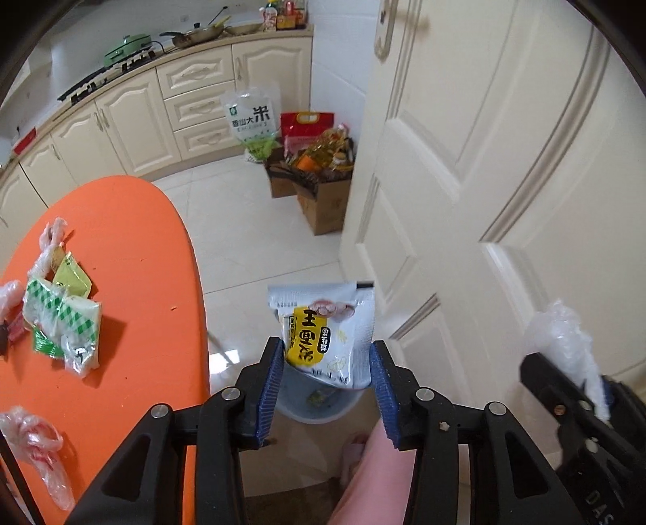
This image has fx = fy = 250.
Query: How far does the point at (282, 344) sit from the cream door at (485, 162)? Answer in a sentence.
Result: Measured point to point, the cream door at (485, 162) and the point at (282, 344) are 31.2 cm apart.
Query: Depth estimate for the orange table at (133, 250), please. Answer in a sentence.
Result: The depth at the orange table at (133, 250) is 21.5 cm.
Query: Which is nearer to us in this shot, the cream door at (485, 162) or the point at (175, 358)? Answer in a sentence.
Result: Of the point at (175, 358) and the cream door at (485, 162), the one nearer the lens is the point at (175, 358).
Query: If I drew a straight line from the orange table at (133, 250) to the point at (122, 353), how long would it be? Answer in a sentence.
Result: The distance from the orange table at (133, 250) to the point at (122, 353) is 11.2 cm.
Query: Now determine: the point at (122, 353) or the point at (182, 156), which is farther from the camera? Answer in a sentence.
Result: Of the point at (122, 353) and the point at (182, 156), the more remote from the camera is the point at (182, 156).
